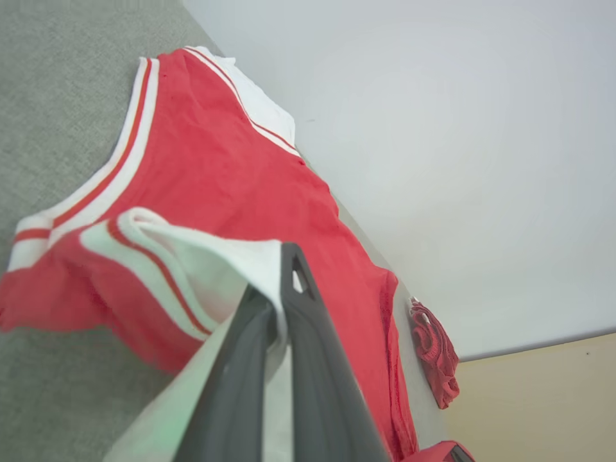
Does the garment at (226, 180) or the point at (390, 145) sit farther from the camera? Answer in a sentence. The point at (390, 145) is the more distant one.
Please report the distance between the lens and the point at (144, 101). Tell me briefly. 18.7 cm.
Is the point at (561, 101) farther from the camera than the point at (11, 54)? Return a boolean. True
